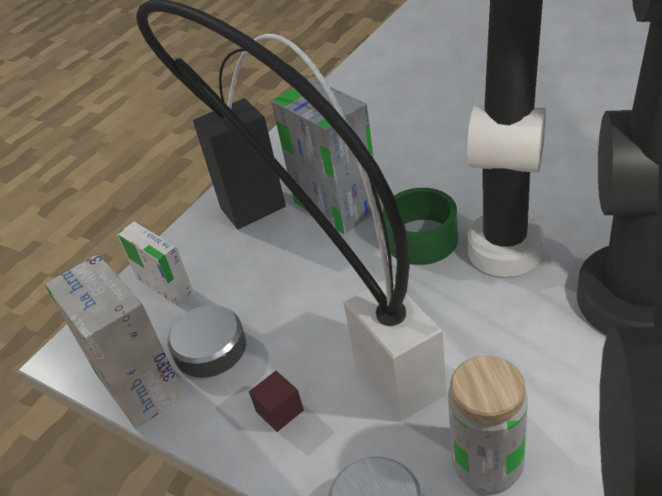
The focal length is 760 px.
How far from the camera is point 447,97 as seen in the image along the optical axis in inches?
46.86

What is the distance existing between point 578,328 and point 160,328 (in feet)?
1.588

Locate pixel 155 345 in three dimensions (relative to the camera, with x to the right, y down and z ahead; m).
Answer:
(-0.177, 0.099, 0.771)

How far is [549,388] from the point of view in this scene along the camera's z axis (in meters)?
0.777

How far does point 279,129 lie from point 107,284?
321mm

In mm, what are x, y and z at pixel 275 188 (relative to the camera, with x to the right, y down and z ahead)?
(-74, -79, 1022)

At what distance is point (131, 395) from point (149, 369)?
0.033 metres

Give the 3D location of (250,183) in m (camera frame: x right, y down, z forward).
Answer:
(-0.106, -0.084, 0.995)

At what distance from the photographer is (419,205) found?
97.5 cm

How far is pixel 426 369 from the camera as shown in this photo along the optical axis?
2.434ft

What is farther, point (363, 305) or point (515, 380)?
point (363, 305)

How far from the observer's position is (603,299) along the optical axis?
0.807 m

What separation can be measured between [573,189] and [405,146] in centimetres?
25.1

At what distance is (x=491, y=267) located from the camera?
89.0 centimetres

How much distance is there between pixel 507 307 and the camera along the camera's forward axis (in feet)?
2.834

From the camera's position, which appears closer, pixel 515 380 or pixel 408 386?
pixel 515 380

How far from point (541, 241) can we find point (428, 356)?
245mm

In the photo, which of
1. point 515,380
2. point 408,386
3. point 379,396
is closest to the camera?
point 515,380

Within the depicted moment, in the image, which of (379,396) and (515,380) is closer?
(515,380)

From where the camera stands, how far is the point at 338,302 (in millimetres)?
906

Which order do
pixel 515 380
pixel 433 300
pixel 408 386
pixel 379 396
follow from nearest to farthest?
1. pixel 515 380
2. pixel 408 386
3. pixel 379 396
4. pixel 433 300

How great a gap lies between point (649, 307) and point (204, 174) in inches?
64.57

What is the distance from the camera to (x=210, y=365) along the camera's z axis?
83.3 cm
